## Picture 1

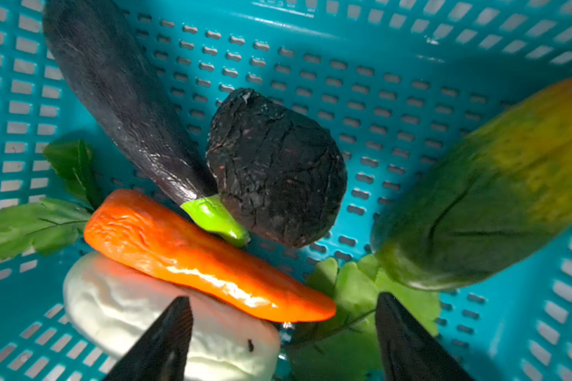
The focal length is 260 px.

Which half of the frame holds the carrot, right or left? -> left
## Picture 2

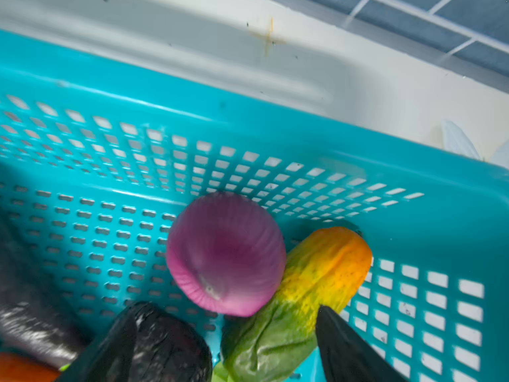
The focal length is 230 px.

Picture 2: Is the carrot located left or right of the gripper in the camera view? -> left
